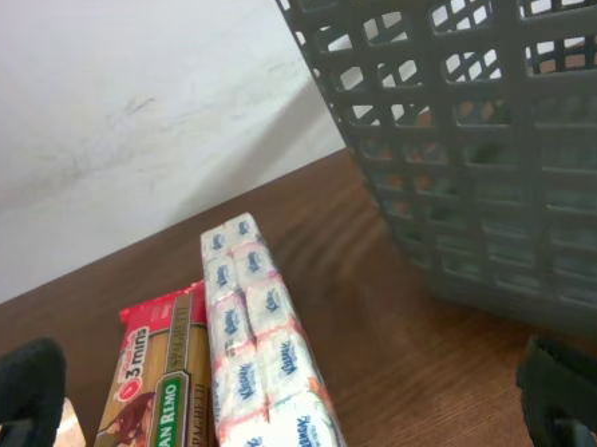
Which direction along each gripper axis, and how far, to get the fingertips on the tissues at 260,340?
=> 28mm to the left, 116mm down, 130mm forward
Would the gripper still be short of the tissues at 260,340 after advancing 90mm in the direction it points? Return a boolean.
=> true
